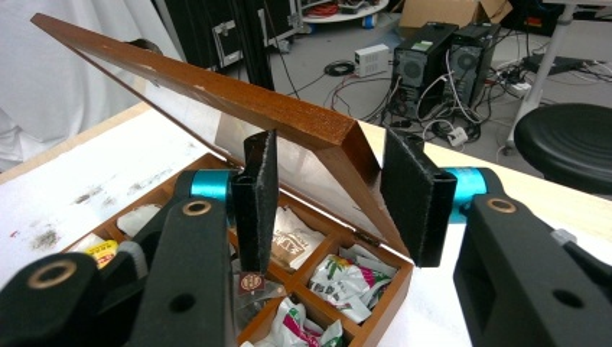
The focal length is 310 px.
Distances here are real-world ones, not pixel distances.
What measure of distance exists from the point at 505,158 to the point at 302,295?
57.11 inches

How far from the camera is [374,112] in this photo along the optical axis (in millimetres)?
1736

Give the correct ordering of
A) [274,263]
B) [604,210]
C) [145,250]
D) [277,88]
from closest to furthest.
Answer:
[145,250] → [274,263] → [604,210] → [277,88]

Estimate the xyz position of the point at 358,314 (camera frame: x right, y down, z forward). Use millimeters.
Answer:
(36, 94, 209)

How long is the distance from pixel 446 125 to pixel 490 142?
20.8 cm

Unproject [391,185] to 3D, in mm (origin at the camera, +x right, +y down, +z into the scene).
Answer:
(31, 4, 111)

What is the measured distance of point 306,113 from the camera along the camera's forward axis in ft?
0.34

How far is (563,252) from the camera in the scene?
61mm

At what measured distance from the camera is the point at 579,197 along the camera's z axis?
343 mm

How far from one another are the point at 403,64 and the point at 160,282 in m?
1.59

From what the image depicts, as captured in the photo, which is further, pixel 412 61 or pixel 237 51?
pixel 237 51

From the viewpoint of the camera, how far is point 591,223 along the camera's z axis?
1.034 feet

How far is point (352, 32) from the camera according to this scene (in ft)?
8.67

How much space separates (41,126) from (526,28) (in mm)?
3016

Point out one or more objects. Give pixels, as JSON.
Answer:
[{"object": "lid", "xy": [217, 93]}]

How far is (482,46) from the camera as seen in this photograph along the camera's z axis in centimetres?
141.4

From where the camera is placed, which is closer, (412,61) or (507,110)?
(412,61)

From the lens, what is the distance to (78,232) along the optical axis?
14.57 inches
